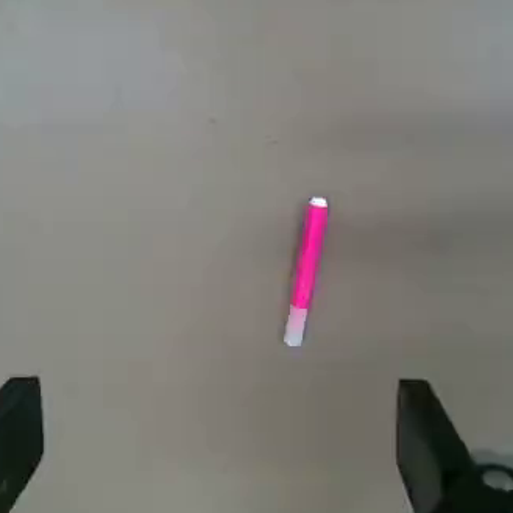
(1) I need the approach-axis distance from the fingertips to the pink pen near (303, 272). Measure in m.
Solution: About 0.361 metres
(2) Sideways distance, fingertips to the pink pen near (303, 272)? Measure in m.
Solution: Right: 0.043 metres
